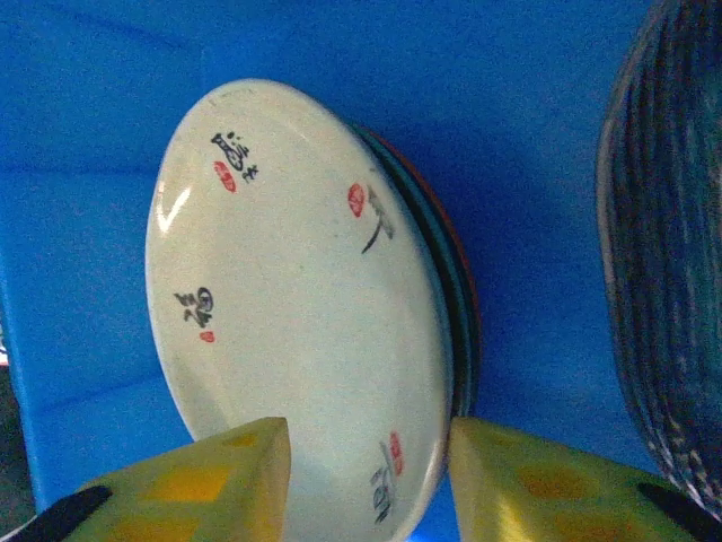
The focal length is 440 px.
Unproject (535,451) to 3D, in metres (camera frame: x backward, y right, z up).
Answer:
(-0.073, 0.029, -0.029)

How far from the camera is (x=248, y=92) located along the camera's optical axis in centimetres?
12.6

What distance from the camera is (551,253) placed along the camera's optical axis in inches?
4.98

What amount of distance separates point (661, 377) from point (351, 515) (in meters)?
0.098

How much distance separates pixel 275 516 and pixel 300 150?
0.091 metres

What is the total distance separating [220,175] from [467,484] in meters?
0.130

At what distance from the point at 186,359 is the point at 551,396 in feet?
0.496

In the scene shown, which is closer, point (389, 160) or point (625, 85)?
point (625, 85)

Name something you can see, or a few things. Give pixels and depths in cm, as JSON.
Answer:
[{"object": "cream plate", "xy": [293, 294], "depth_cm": 15.4}, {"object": "plastic bin", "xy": [90, 113], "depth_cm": 18.0}]

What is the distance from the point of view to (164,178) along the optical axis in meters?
0.171

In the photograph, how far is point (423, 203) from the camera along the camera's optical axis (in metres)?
0.118

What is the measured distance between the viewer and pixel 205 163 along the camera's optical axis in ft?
0.522

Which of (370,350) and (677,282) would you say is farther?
(370,350)

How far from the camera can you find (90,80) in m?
0.177

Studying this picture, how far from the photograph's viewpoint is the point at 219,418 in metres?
0.192

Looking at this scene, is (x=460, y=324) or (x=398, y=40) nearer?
(x=460, y=324)

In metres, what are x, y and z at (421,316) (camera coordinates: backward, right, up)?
(-0.104, 0.014, -0.010)

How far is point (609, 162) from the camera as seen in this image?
3.64 inches
